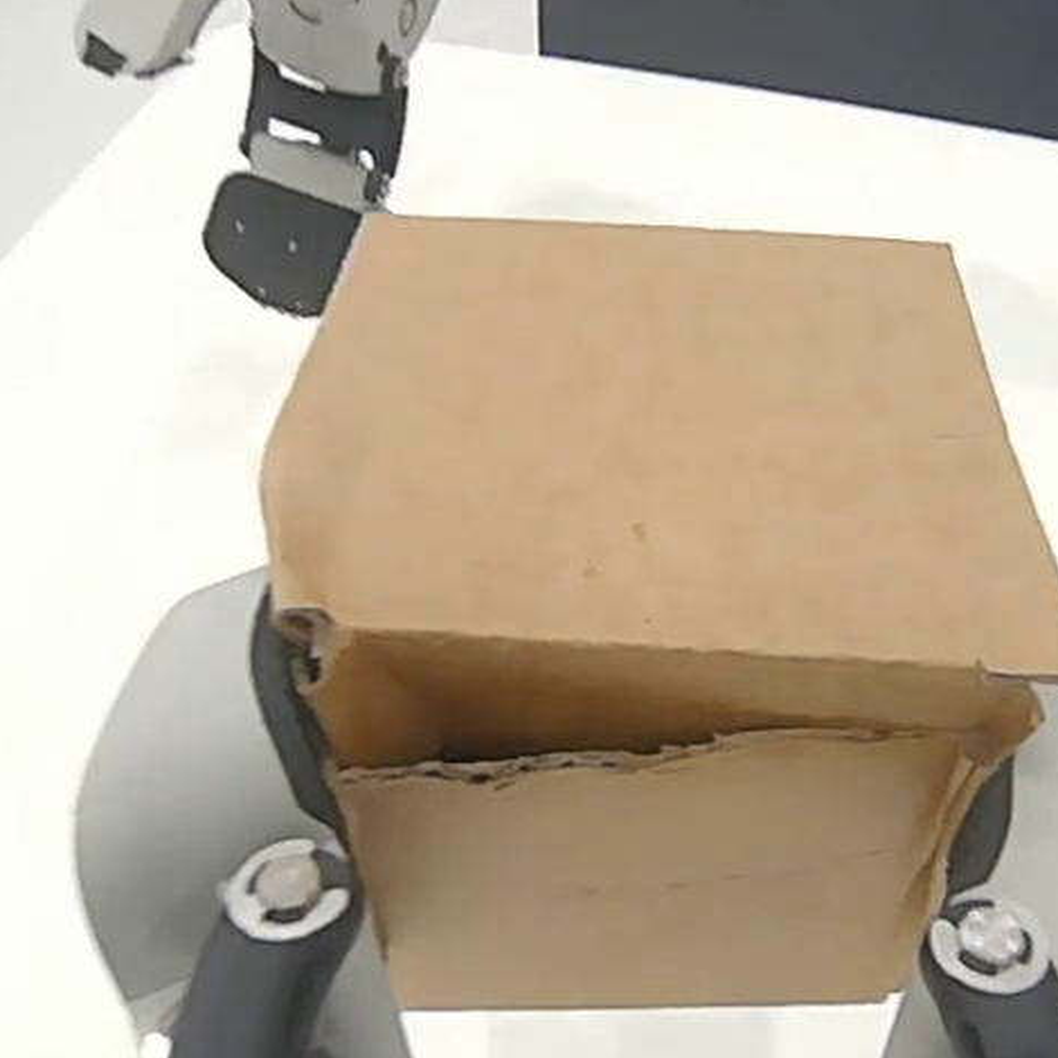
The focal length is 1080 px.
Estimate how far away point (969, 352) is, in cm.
12.7
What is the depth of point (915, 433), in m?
0.117
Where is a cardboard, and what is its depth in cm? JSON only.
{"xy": [662, 577], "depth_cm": 10.1}
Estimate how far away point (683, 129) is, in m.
0.584
